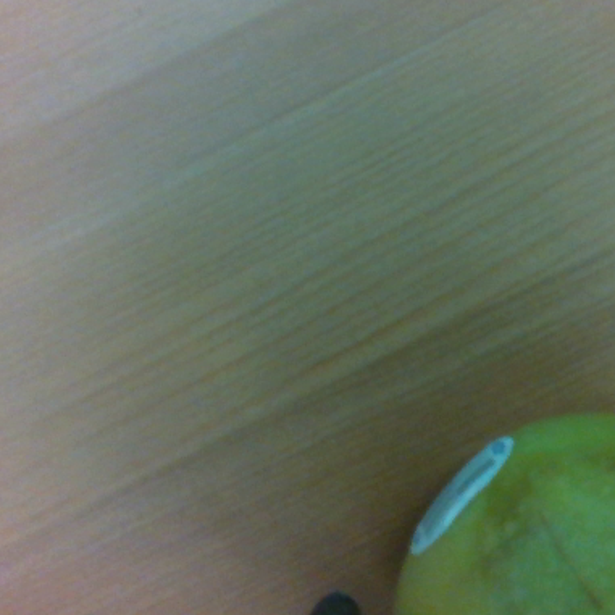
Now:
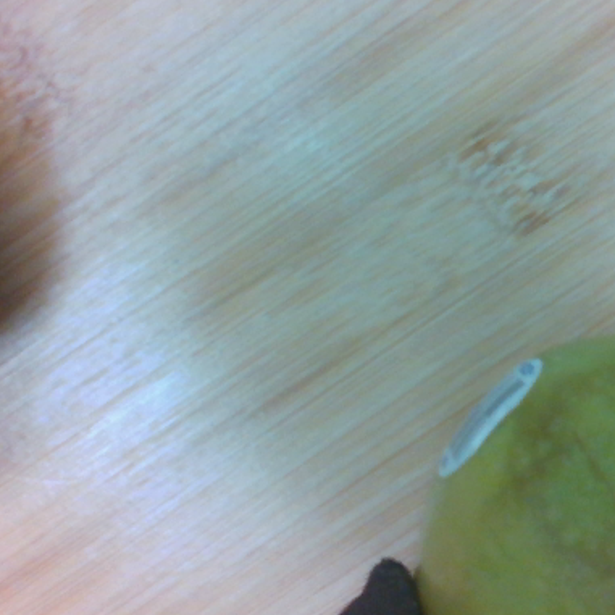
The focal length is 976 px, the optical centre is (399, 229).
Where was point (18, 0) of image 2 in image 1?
out of view
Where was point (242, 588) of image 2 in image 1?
out of view
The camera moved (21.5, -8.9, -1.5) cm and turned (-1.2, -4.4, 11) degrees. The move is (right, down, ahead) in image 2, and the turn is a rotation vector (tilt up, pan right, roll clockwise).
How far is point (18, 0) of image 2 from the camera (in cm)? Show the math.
Match in image 1: out of view, so can't triangulate
Depth ≈ 16.5 cm
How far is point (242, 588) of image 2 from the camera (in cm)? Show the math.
Match in image 1: out of view, so can't triangulate
Depth ≈ 17.9 cm
